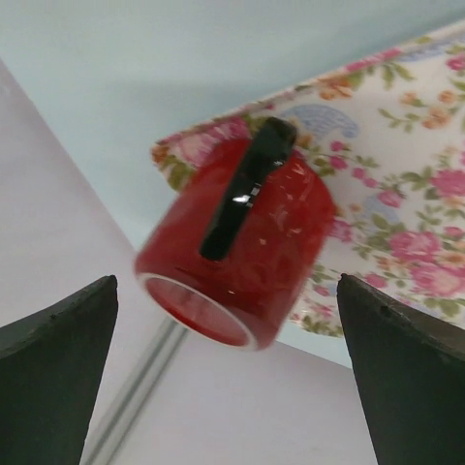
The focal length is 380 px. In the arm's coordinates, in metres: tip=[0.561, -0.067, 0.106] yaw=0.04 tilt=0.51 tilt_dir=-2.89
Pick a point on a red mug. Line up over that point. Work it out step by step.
Red mug: pixel (226, 262)
Where the gripper would land: (308, 149)
Offset right in the picture ≈ -0.007 m
Offset up in the picture ≈ -0.008 m
Picture right, in the arm's axes = (cos(yaw), sin(yaw)) = (cos(0.04), sin(0.04)) = (0.999, 0.040)
Picture up, in the arm's axes = (-sin(yaw), cos(yaw)) = (-0.040, 0.999)
Move = offset right · picture right + offset up · picture up = -0.007 · (0.999, 0.040) + (-0.008) · (-0.040, 0.999) = (-0.007, -0.008) m
New position = tip + move = (0.561, -0.067) + (-0.007, -0.008) = (0.554, -0.075) m
Length of the move = √((-0.007)² + (-0.008)²) = 0.011 m
Lined up before moving (within 0.02 m)? 0.011 < 0.02, so yes
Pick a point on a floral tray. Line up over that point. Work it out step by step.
Floral tray: pixel (419, 135)
Where the gripper would land: (308, 149)
Offset right in the picture ≈ 0.044 m
Offset up in the picture ≈ 0.027 m
Picture right, in the arm's axes = (cos(yaw), sin(yaw)) = (cos(0.04), sin(0.04)) = (0.999, 0.040)
Picture up, in the arm's axes = (-sin(yaw), cos(yaw)) = (-0.040, 0.999)
Move = offset right · picture right + offset up · picture up = 0.044 · (0.999, 0.040) + 0.027 · (-0.040, 0.999) = (0.043, 0.029) m
New position = tip + move = (0.561, -0.067) + (0.043, 0.029) = (0.604, -0.038) m
Length of the move = √(0.043² + 0.029²) = 0.052 m
Lined up before moving (within 0.02 m)? 0.052 ≥ 0.02, so no
